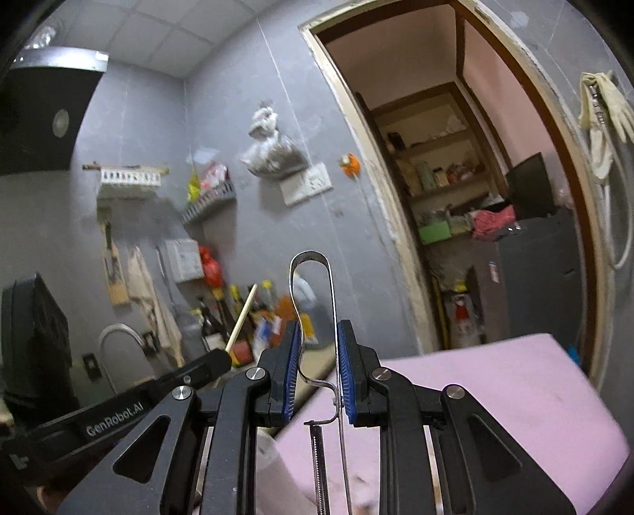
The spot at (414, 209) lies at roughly 180.1 centimeters from the camera.
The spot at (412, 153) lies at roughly 173.3 centimeters from the camera.
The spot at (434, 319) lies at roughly 69.4 centimeters from the camera.
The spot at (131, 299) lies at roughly 64.7 centimeters from the camera.
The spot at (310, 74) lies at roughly 69.1 centimeters from the camera.
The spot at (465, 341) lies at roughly 135.1 centimeters from the camera.
